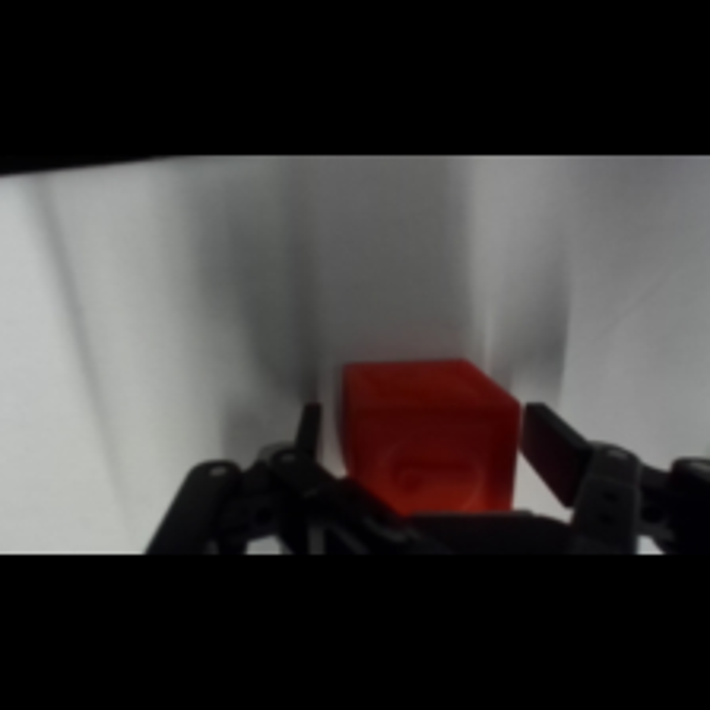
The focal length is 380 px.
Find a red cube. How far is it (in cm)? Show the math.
Pixel: (419, 438)
Edges: (343, 438), (518, 438)
Span in the image = 518 − 343 = 175 px
Physical span ≈ 5.8 cm
Depth = focal length × physical span ÷ span in the image = 380 × 5.8 ÷ 175 = 12.6 cm
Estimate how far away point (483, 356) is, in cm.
16.8
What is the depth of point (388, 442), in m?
0.127
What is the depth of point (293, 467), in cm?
10.2
